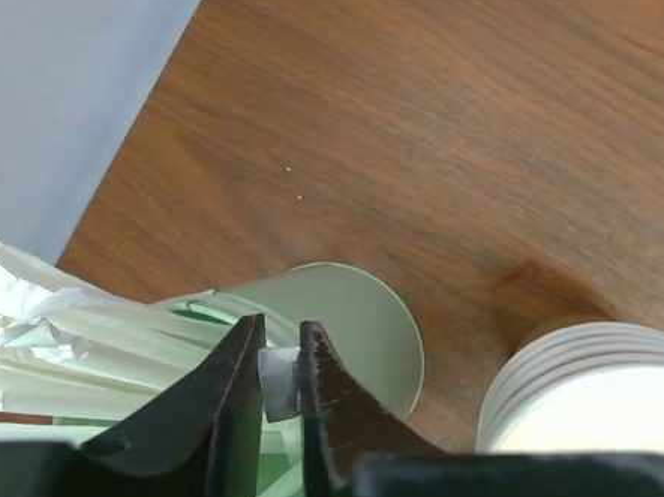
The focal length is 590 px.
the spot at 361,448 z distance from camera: 0.075 m
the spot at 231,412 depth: 0.094 m
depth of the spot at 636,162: 0.280 m
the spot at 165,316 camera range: 0.165 m
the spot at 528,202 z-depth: 0.295 m
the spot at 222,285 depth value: 0.345 m
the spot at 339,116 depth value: 0.319 m
